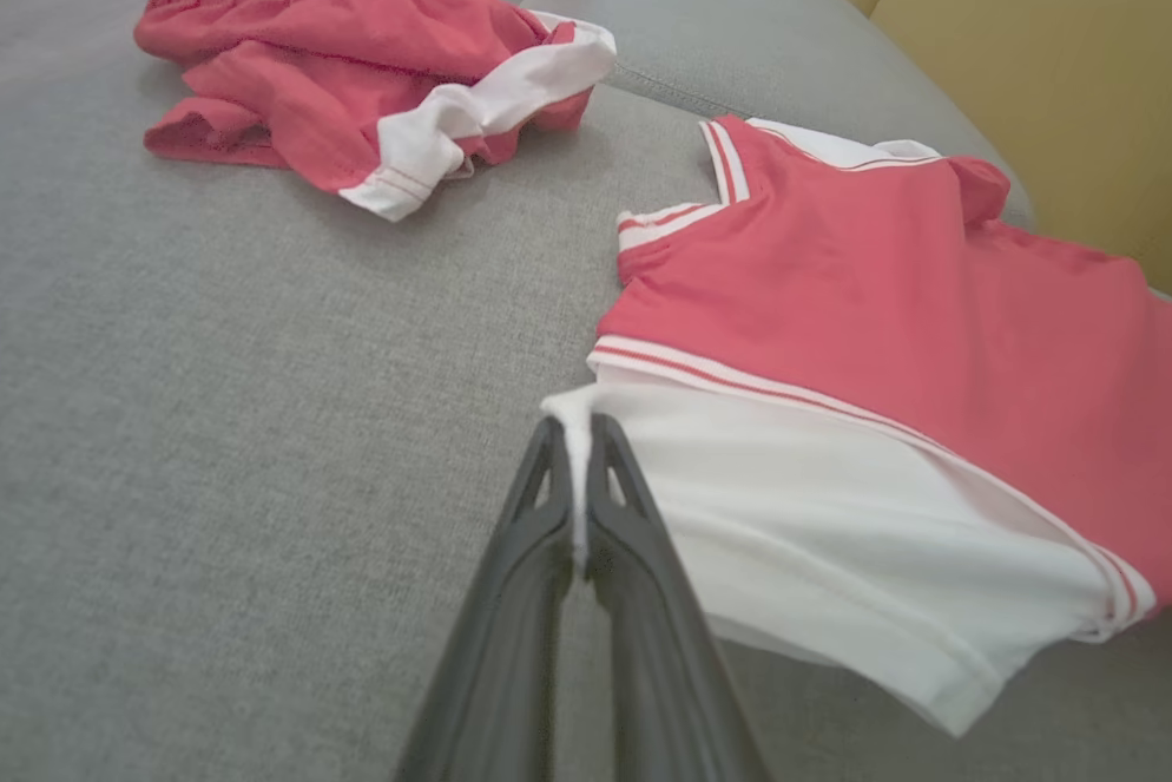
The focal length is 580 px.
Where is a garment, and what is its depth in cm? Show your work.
Pixel: (364, 76)
Endpoints: (139, 22), (517, 128)
Apparent span = √((517 - 139)² + (128 - 22)²) = 393 px
Actual span ≈ 17.0 cm
Distance = focal length × actual span / apparent span = 580 × 17.0 / 393 = 25.1 cm
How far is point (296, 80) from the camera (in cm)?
22.2
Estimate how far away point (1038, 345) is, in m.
0.271
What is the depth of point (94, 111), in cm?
23.7
